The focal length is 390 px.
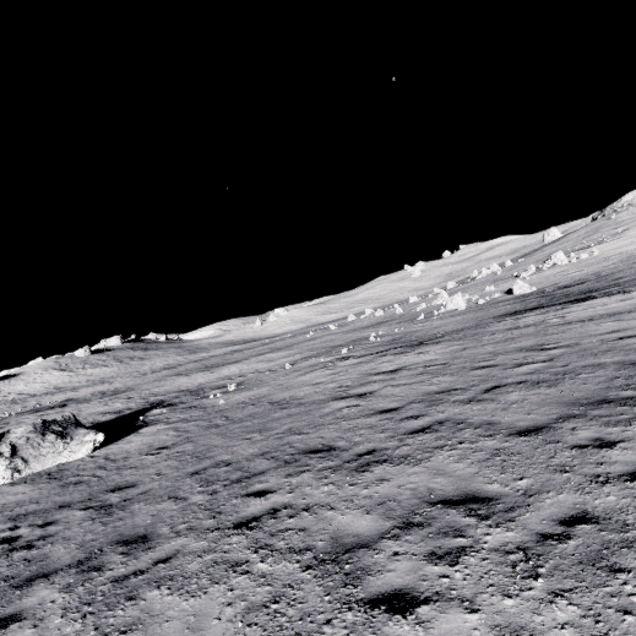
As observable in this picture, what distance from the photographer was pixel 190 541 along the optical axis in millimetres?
6548

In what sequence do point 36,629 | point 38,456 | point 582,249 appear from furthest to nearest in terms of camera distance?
1. point 582,249
2. point 38,456
3. point 36,629

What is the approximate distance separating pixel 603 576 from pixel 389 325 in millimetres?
35738

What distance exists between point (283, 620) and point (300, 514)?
2.19m

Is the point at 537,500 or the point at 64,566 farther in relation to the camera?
the point at 64,566

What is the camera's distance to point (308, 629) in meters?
4.05

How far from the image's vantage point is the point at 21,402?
53178mm

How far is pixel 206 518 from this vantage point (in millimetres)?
7223

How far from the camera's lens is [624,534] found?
4227 millimetres

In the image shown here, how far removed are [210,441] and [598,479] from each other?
1096 cm

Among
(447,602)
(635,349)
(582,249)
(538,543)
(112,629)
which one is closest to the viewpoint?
(447,602)

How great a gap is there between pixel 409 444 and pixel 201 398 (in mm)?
19434

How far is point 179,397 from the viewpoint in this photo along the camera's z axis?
2764 centimetres

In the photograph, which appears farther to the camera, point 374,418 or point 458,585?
point 374,418

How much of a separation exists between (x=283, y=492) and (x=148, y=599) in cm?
281

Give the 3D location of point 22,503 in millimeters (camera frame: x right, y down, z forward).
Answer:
(-9175, 5760, 11804)

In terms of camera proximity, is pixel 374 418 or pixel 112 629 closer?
pixel 112 629

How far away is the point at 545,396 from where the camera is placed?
8691mm

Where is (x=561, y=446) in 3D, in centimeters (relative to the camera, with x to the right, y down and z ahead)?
(383, 204, 636)

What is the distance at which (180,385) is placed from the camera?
111 feet

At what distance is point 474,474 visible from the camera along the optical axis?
6.21 m

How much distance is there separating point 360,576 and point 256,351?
45810 millimetres

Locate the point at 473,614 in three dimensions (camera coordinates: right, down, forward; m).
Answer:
(1.44, 2.78, 3.73)
